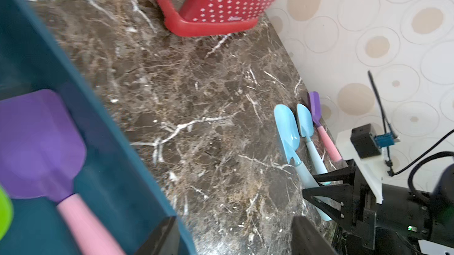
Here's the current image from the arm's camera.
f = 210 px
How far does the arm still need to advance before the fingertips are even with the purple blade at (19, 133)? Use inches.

around 3.7 inches

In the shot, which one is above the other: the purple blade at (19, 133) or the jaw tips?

the purple blade at (19, 133)

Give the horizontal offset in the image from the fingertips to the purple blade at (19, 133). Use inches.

7.6 inches left

